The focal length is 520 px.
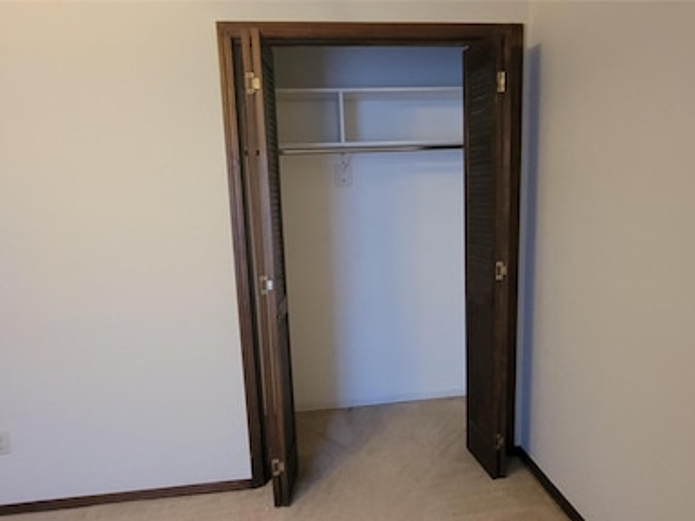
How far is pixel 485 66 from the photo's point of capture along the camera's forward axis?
7.00 ft

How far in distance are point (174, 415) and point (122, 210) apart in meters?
0.93

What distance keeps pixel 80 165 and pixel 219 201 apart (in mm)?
552

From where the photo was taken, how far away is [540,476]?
2356 millimetres

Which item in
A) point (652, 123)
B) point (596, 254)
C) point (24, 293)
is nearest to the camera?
point (652, 123)

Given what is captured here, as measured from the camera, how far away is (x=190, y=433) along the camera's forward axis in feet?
7.77

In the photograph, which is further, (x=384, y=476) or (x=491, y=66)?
(x=384, y=476)

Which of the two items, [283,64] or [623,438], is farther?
[283,64]

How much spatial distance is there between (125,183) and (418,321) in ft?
6.08

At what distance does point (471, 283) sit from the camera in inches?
97.0

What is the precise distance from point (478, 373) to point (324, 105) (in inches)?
63.6

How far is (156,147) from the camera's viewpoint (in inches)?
83.4

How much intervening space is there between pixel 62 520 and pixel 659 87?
9.18 feet

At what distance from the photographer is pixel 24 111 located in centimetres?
204

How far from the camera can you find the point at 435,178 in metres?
3.01

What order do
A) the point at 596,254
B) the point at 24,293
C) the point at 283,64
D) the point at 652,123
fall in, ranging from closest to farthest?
1. the point at 652,123
2. the point at 596,254
3. the point at 24,293
4. the point at 283,64

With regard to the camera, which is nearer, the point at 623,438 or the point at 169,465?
the point at 623,438

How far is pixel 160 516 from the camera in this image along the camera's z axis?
89.7 inches

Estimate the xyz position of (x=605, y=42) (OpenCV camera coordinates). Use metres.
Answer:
(0.86, -0.73, 1.70)

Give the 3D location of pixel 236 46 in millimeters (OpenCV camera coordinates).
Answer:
(-430, -836, 2034)

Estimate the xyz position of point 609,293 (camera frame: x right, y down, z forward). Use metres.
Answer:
(0.92, 0.12, 1.78)

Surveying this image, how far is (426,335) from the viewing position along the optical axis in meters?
3.24

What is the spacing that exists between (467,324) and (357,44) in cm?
140
